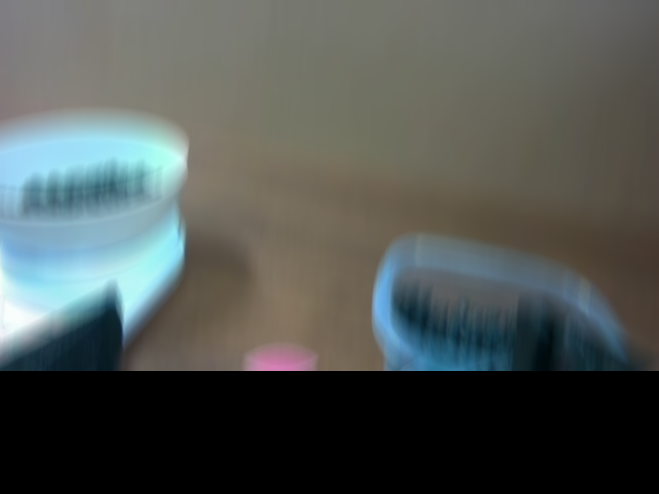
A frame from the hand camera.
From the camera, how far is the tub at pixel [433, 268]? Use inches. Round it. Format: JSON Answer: {"answer_in": 13}
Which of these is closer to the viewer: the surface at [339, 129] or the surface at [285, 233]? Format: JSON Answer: {"answer": "surface at [285, 233]"}
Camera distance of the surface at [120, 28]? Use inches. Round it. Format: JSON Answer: {"answer_in": 24}
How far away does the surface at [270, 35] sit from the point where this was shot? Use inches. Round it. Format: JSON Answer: {"answer_in": 23}
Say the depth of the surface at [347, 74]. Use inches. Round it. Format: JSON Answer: {"answer_in": 23}
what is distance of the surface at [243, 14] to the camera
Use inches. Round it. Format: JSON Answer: {"answer_in": 22}
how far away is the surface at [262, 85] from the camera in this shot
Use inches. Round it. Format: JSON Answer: {"answer_in": 24}
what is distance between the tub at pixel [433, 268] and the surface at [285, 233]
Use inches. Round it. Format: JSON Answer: {"answer_in": 7}
